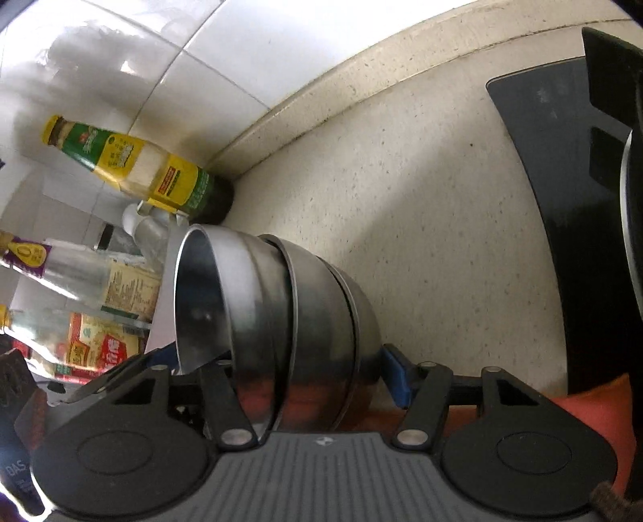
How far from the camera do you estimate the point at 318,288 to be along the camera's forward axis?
4.33 inches

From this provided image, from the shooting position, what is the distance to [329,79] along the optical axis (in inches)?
9.20

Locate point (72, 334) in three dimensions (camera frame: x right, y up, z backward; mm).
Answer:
(-260, -58, -227)

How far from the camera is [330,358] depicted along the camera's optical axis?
0.10 m

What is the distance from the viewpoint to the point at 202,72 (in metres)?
0.23

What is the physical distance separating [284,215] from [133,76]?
0.767ft

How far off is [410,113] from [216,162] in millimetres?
248

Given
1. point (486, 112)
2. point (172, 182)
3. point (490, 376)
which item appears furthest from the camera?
point (172, 182)

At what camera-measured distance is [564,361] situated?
0.10 m

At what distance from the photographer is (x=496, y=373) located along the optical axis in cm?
8.0

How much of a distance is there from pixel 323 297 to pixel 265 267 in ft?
0.08

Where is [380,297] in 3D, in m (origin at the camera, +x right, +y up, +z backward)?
(0.035, -0.011, -0.182)

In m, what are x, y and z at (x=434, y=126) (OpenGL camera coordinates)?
(0.081, 0.113, -0.190)

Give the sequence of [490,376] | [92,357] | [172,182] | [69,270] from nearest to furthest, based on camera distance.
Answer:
[490,376], [69,270], [92,357], [172,182]

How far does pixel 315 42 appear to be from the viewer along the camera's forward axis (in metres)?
0.21

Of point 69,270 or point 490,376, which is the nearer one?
point 490,376

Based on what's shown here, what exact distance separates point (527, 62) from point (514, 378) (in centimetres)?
22.9

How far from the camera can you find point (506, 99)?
0.485ft

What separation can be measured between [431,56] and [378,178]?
0.13 metres

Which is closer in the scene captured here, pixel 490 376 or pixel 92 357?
pixel 490 376

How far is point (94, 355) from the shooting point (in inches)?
9.60

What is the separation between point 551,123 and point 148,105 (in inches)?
14.89

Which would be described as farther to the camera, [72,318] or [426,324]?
[72,318]
